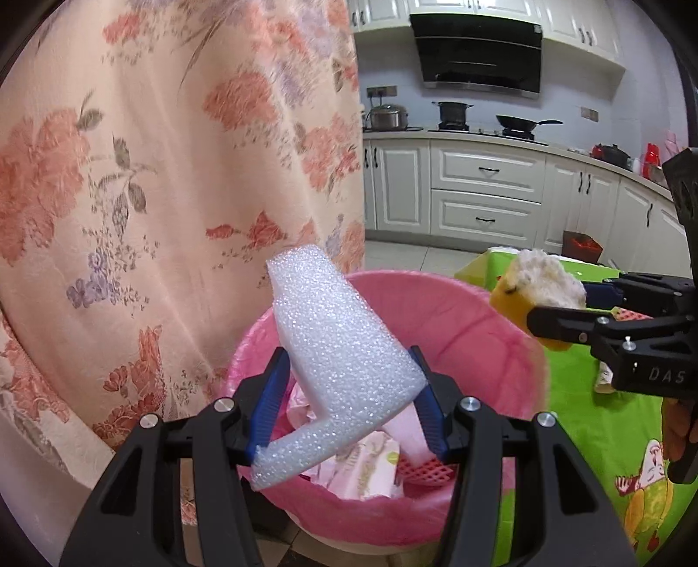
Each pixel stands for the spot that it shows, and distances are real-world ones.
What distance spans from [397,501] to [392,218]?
1.81 m

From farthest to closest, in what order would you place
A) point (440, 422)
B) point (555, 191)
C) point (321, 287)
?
point (555, 191) → point (321, 287) → point (440, 422)

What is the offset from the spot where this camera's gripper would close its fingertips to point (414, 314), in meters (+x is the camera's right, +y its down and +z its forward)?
(0.076, -0.004, 0.166)

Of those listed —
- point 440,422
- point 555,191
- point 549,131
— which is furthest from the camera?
point 549,131

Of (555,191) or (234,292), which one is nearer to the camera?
(234,292)

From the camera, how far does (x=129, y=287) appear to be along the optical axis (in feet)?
0.54

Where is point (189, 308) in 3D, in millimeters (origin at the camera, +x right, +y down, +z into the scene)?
(-166, 22, 248)

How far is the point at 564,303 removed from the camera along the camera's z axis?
12.4 centimetres

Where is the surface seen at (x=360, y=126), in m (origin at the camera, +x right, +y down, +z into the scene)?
(0.029, -0.350, 0.509)

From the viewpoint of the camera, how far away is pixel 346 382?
8.5cm

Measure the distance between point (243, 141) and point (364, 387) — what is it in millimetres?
268

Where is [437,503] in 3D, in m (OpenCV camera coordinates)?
(0.043, 0.103, 0.092)

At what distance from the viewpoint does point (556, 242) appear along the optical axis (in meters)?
1.35

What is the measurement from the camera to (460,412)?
0.231 feet

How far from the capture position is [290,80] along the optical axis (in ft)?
0.97

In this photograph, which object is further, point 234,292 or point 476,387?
point 234,292

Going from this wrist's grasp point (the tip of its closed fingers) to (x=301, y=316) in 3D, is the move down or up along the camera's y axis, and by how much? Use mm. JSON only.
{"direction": "up", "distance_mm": 24}

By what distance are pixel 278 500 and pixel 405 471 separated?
171 mm

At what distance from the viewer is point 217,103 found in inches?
8.07

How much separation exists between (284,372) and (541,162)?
1.76m

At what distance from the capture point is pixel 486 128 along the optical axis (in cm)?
157.4

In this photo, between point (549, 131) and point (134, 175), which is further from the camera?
point (549, 131)

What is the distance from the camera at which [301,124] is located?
0.35 m

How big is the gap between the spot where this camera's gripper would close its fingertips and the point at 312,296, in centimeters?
4.3

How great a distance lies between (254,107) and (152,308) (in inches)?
8.84

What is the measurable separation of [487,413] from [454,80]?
7.127ft

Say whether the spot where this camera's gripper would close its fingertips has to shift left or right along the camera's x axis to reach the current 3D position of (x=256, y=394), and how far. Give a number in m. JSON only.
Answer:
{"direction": "left", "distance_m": 0.030}
